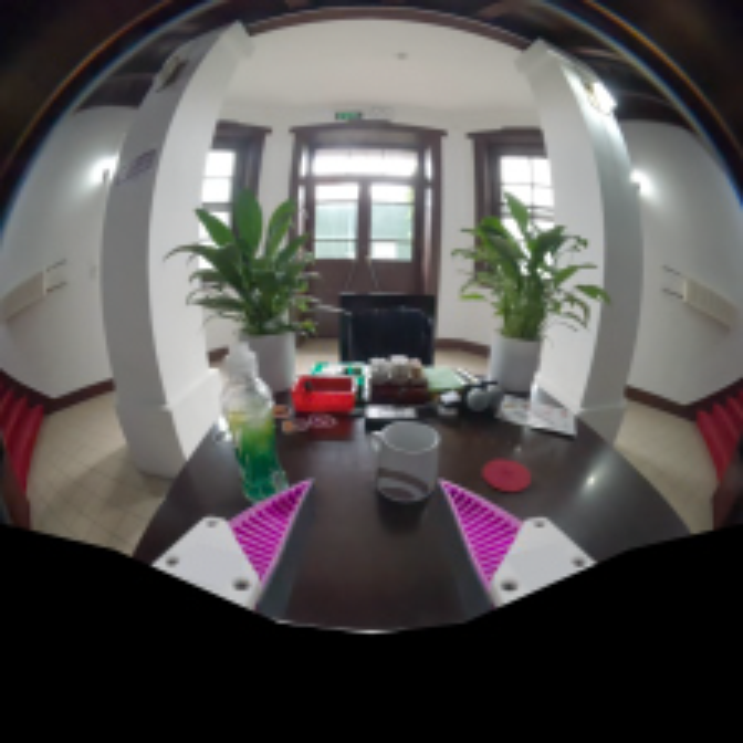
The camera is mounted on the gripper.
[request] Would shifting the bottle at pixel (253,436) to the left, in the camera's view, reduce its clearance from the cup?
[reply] no
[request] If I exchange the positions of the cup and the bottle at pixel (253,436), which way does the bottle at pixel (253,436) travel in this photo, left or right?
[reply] right
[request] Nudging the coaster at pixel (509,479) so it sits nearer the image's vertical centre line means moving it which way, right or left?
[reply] left
